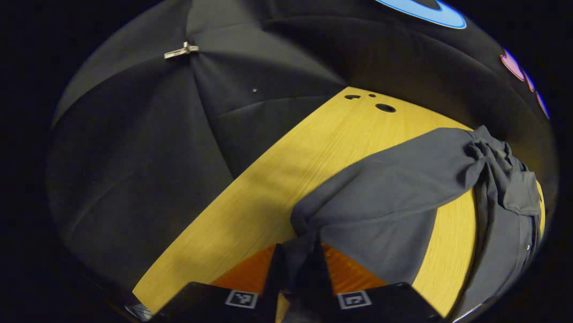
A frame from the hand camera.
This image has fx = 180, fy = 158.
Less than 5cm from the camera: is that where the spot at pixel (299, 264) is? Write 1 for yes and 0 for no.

0

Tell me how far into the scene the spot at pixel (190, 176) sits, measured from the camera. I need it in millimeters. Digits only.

503

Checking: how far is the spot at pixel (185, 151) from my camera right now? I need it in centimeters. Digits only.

47.0

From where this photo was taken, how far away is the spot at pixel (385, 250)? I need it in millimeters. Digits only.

116

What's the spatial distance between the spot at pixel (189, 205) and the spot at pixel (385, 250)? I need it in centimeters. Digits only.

60.7

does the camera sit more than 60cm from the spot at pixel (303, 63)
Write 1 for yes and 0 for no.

0

